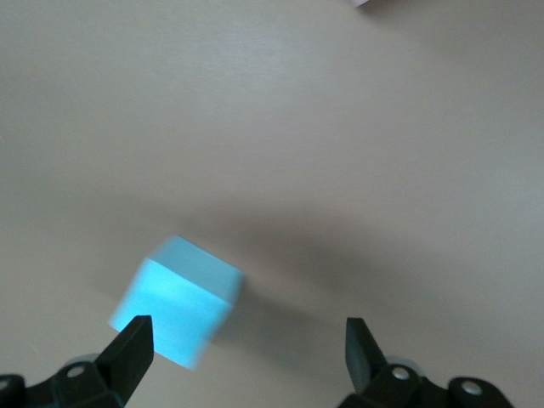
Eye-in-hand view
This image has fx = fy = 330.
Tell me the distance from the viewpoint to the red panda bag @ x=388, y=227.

I'd need a view that shows the red panda bag, and this one doesn't.

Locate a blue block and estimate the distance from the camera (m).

x=174, y=310, 0.224 metres

